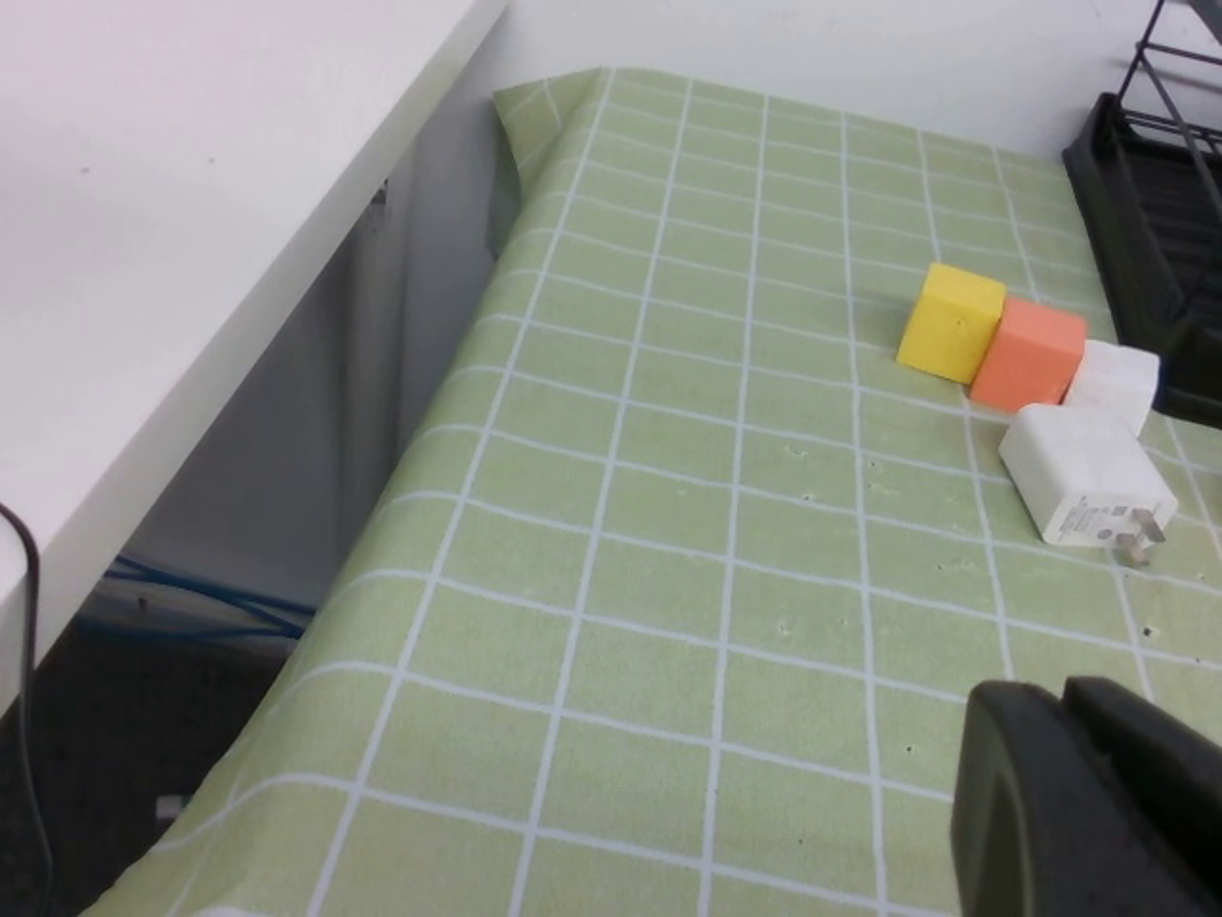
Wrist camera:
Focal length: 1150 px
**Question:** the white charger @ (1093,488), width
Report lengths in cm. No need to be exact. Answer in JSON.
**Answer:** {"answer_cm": 5}

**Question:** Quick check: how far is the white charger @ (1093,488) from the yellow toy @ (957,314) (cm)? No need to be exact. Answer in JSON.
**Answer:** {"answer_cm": 11}

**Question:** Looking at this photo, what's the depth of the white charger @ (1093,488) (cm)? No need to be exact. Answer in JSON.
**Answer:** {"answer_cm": 42}

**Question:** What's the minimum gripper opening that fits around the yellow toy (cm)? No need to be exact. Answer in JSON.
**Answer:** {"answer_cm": 3}

